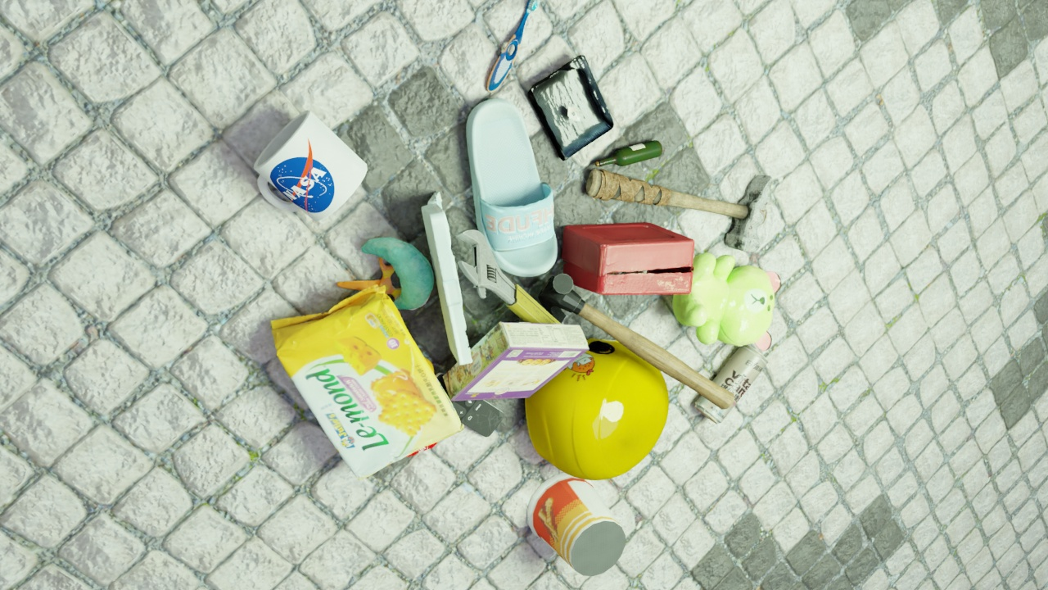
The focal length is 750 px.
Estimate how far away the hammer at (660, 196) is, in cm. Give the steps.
Edge pixels: (594, 168), (763, 221)
Physical size across the view ≈ 26.5 cm
Size in pixels = √((763 - 594)² + (221 - 168)²) = 177 px
Distance from the camera = focal length · physical size / size in pixels = 750 · 26.5 / 177 = 112.3 cm
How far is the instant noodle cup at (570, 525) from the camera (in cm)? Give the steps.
Edge pixels: (538, 488), (617, 561)
Physical size across the view ≈ 16.7 cm
Size in pixels = √((617 - 538)² + (561 - 488)²) = 108 px
Distance from the camera = focal length · physical size / size in pixels = 750 · 16.7 / 108 = 116.0 cm
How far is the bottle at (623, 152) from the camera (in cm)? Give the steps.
Edge pixels: (593, 164), (662, 146)
Physical size across the view ≈ 10.1 cm
Size in pixels = √((662 - 593)² + (164 - 146)²) = 71 px
Distance from the camera = focal length · physical size / size in pixels = 750 · 10.1 / 71 = 106.7 cm
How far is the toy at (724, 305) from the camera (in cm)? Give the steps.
Edge pixels: (669, 298), (775, 298)
Physical size across the view ≈ 16.6 cm
Size in pixels = 775 - 669 = 106 px
Distance from the camera = focal length · physical size / size in pixels = 750 · 16.6 / 106 = 117.5 cm
